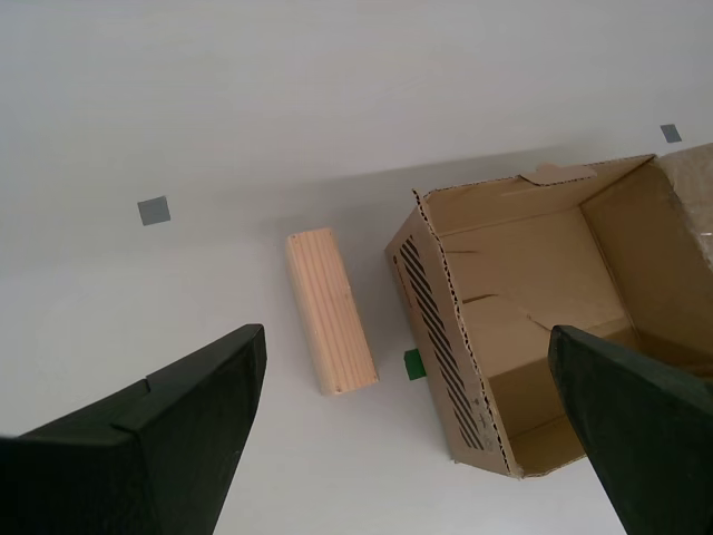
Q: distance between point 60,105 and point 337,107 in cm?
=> 25.2
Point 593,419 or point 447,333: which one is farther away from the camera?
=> point 447,333
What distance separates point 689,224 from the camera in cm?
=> 36.3
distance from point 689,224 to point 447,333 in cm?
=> 23.3
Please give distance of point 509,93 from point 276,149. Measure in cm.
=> 27.9
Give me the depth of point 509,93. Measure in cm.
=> 50.1
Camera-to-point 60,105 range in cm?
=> 38.9
